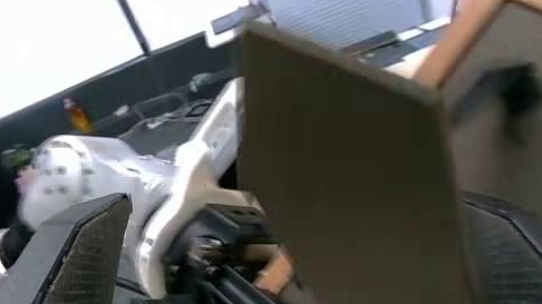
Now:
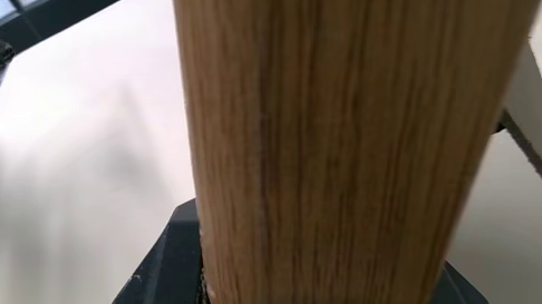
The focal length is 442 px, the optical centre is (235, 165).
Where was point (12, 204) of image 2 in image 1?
out of view
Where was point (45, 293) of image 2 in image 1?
out of view
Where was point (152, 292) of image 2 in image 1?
on the gripper
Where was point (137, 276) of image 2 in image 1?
on the gripper
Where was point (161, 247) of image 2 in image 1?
on the gripper
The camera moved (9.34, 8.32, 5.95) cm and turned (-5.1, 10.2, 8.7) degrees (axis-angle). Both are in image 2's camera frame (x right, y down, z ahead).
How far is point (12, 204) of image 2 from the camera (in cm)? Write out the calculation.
Same point in image 1: out of view, so can't triangulate
Estimated depth ≈ 30.8 cm
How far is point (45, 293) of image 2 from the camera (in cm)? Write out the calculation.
Same point in image 1: out of view, so can't triangulate
Estimated depth ≈ 22.4 cm
